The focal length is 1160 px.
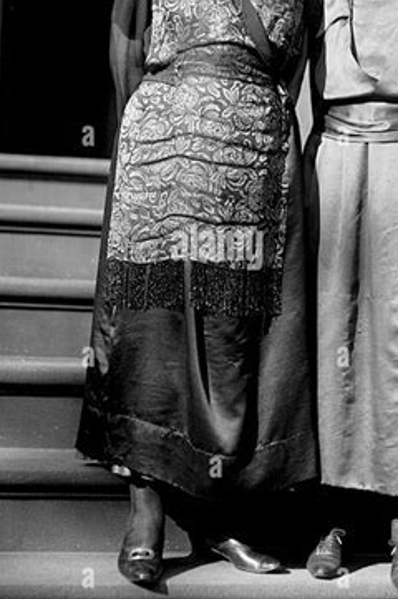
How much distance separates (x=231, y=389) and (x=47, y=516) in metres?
0.62

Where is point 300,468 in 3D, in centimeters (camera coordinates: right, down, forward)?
(26, 42, 292)

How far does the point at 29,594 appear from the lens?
2735 millimetres

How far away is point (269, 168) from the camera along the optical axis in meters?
2.92

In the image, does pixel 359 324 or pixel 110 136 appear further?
pixel 110 136

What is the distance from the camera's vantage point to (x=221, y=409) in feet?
9.37

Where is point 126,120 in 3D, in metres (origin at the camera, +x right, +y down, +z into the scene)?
(-0.18, -0.45, 2.95)

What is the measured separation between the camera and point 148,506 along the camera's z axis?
287 centimetres

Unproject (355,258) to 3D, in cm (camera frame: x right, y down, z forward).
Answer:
(40, -11, 300)

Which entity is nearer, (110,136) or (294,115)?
(294,115)

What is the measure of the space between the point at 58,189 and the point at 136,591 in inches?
76.1

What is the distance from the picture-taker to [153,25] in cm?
296

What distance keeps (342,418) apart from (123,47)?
3.63ft

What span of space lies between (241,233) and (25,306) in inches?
35.7

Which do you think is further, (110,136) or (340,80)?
(110,136)

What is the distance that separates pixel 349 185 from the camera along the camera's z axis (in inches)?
118

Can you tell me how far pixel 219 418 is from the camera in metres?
2.85

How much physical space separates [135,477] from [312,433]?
46cm

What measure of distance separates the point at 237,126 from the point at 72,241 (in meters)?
1.19

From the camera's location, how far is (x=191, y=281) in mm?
2854

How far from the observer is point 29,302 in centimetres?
350
